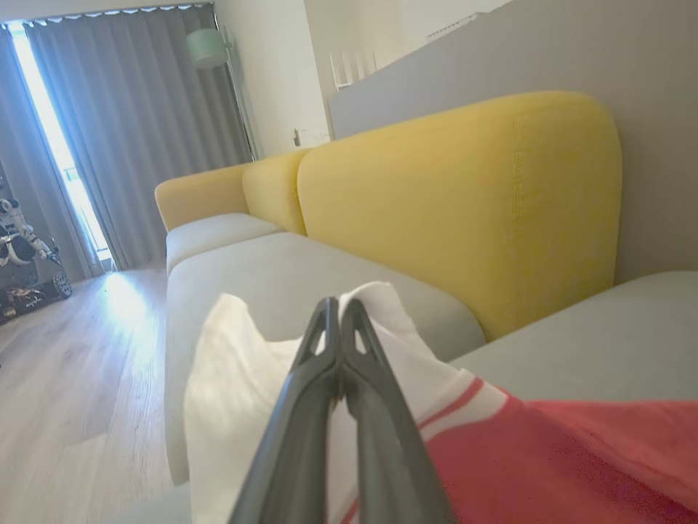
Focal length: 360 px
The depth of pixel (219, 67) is 330.4 cm.
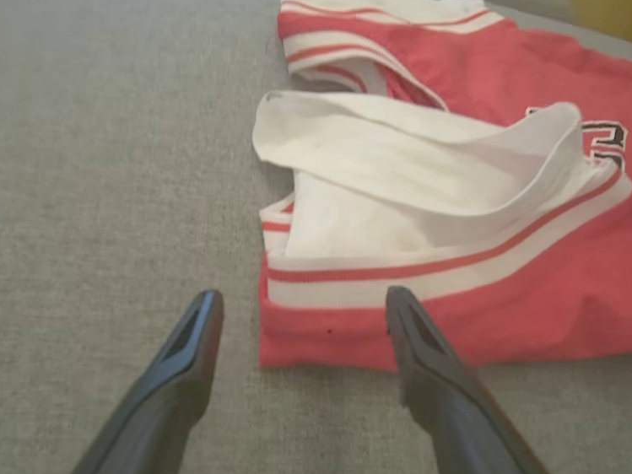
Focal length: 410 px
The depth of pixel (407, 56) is 23.6 cm.
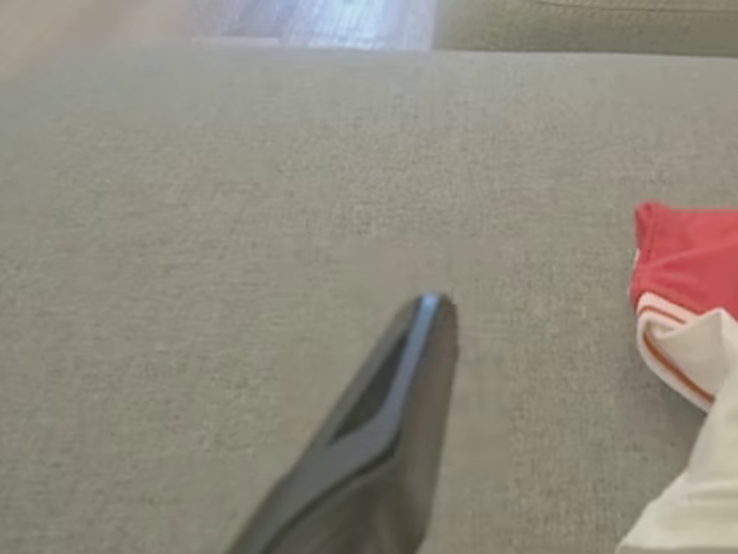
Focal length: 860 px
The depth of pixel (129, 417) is 26.6 cm.
